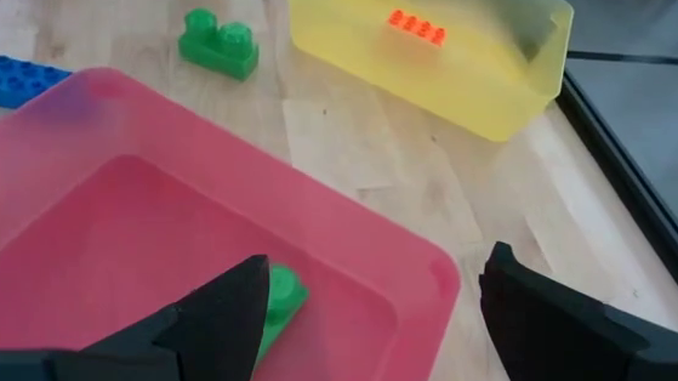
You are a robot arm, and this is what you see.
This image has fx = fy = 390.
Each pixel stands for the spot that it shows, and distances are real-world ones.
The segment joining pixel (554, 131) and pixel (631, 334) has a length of 39 cm.
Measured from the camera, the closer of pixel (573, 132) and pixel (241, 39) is pixel (241, 39).
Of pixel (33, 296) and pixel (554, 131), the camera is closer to pixel (33, 296).
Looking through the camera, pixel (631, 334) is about 6 cm away.
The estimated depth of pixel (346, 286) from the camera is 26 cm.
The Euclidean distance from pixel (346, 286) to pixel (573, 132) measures 31 cm.
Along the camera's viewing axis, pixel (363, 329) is 25 cm out.
